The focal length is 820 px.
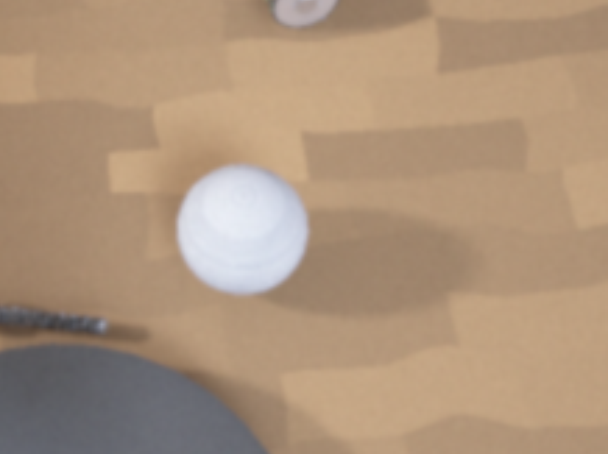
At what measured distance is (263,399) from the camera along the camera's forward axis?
249 mm

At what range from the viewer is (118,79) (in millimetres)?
305

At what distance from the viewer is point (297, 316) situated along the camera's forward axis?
26.4 cm

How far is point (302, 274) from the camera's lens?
271 mm
